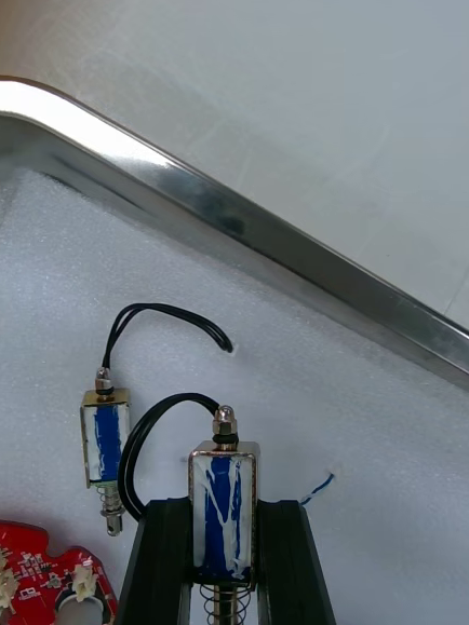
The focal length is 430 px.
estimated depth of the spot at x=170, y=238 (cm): 14.8
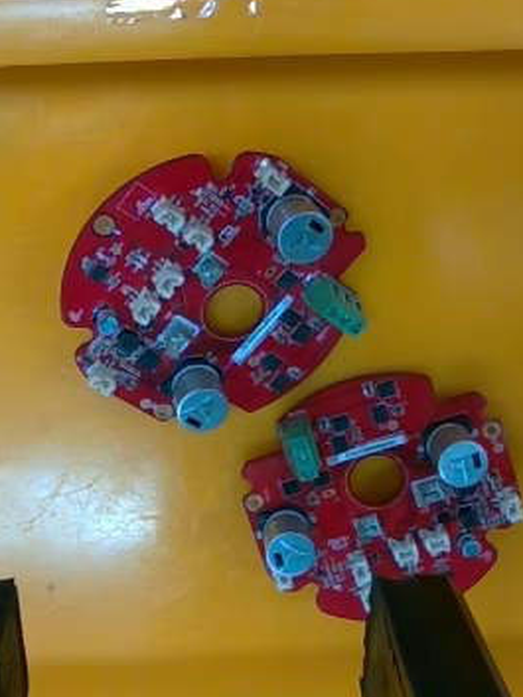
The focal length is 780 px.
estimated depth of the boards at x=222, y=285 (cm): 23.7
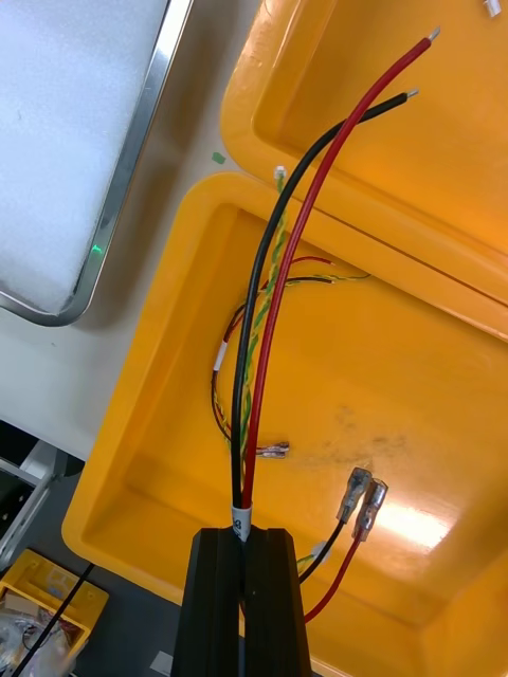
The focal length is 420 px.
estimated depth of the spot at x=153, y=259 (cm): 29.1
